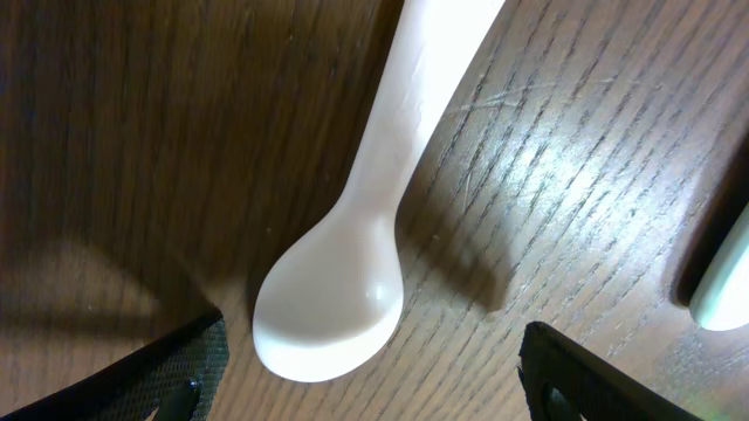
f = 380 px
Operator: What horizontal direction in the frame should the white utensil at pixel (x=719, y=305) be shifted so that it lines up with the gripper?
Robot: Left
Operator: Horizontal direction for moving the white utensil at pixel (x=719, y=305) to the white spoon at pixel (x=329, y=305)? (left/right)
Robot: Left
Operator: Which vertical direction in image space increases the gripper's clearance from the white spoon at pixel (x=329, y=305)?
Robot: Down
